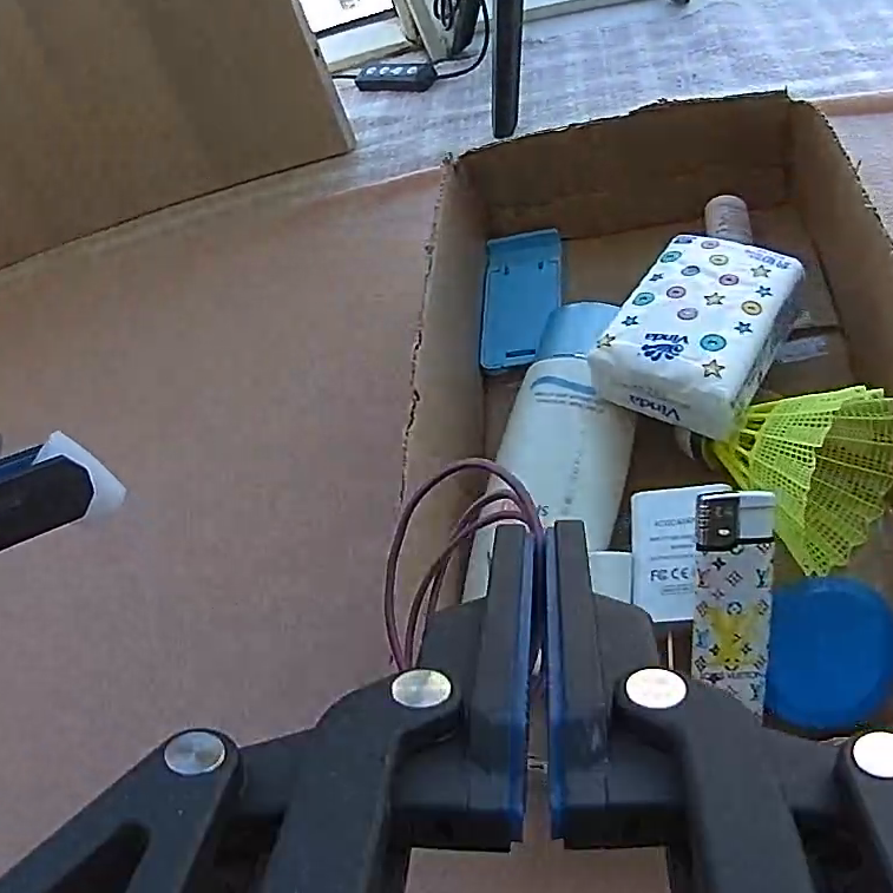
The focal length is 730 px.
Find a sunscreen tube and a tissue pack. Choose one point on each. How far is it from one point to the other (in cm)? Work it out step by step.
Sunscreen tube: at (565, 447), depth ~ 25.4 cm
Tissue pack: at (701, 335), depth ~ 23.8 cm
Gap in the image plane ~ 5.9 cm
Depth gap = 25.4 - 23.8 = 1.6 cm
Distance = sqrt(gap in the image plane**2 + depth gap**2) = sqrt(5.9**2 + 1.6**2) = 6.1 cm
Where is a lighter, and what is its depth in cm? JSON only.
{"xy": [730, 601], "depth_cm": 19.6}
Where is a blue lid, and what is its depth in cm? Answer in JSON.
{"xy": [836, 654], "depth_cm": 19.8}
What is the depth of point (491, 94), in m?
0.436
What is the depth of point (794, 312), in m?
0.259
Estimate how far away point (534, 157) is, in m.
0.329
